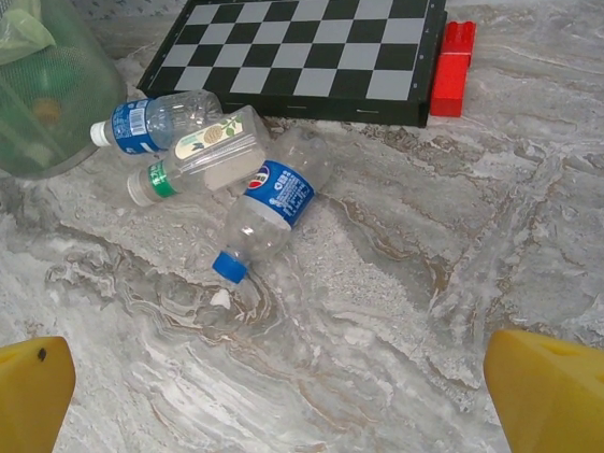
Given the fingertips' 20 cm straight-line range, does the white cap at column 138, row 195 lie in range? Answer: No.
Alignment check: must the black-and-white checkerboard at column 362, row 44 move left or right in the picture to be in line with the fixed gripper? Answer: Left.
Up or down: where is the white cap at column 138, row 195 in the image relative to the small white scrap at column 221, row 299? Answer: Up.
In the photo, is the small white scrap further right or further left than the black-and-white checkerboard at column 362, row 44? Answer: Left.
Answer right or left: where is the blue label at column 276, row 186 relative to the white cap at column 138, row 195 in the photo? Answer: Right.
